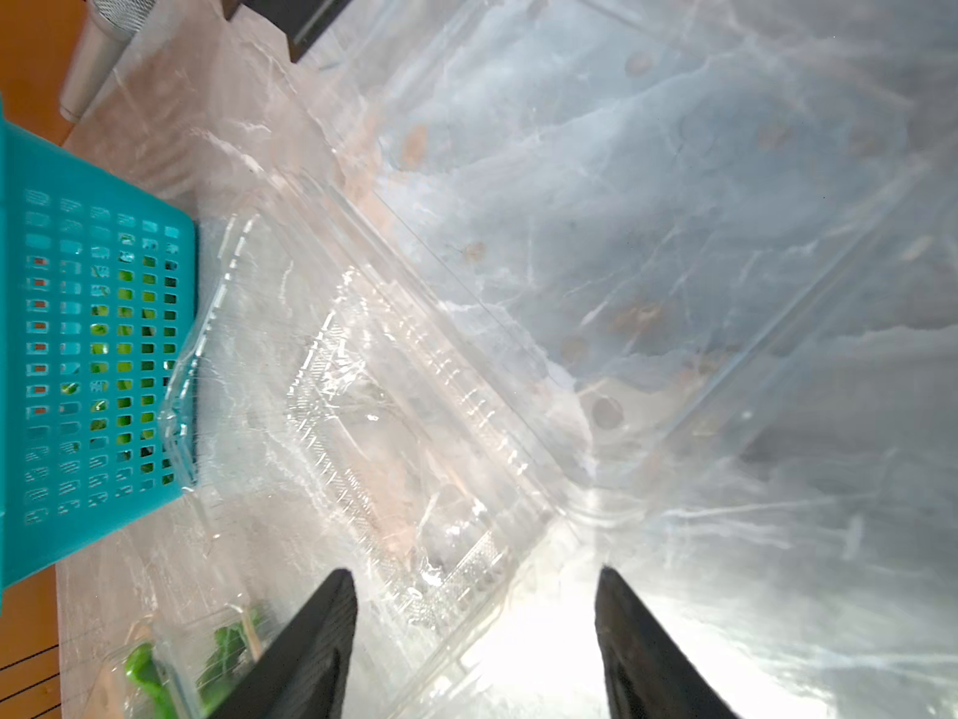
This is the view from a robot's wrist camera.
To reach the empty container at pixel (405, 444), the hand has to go left.
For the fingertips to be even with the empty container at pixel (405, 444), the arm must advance 90 millimetres.
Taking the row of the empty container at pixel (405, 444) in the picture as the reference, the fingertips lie below it.
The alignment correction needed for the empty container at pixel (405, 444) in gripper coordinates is 32 millimetres left and 30 millimetres down.
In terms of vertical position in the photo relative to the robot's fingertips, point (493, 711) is further down.
